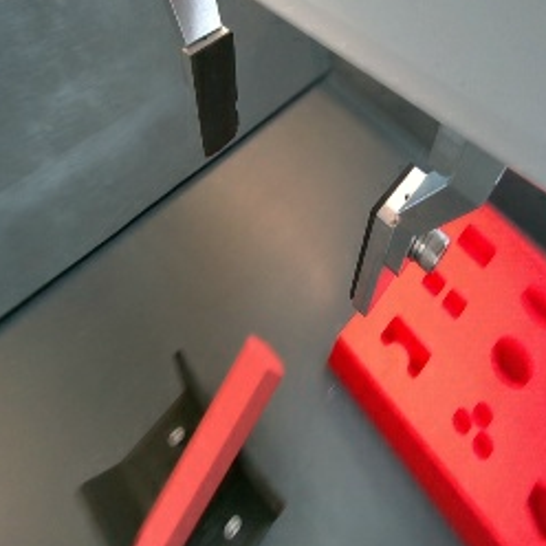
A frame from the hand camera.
What's the depth of the bar @ x=214, y=441 in this frame? 23.7 centimetres
How far from the camera would you say pixel x=155, y=271 is? 38.6 centimetres
how far is pixel x=9, y=234 from the fixture @ x=142, y=474 in real life 22.6 centimetres
I'm wondering how far the bar @ x=214, y=441 is from the red board @ x=467, y=375. 23.2 centimetres
Tell me the distance from the viewpoint to the red board @ x=467, y=375. 31.3 centimetres
How far away from the viewer does pixel x=75, y=7 sit? 36.3 centimetres
Find the real distance, not the image one, between pixel x=155, y=271 and pixel x=18, y=487. 18.9 centimetres
